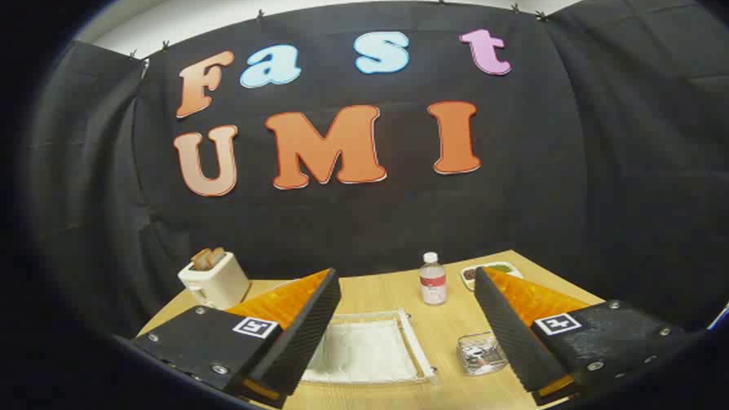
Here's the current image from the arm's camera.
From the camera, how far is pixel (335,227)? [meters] ~0.863 m.
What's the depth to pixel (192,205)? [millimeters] ~854 mm.
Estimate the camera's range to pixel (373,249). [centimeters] ~87.6 cm.
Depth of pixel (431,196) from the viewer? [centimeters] ~84.0 cm.
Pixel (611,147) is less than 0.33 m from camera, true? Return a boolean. False
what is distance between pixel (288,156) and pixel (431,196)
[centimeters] ~48.5 cm.
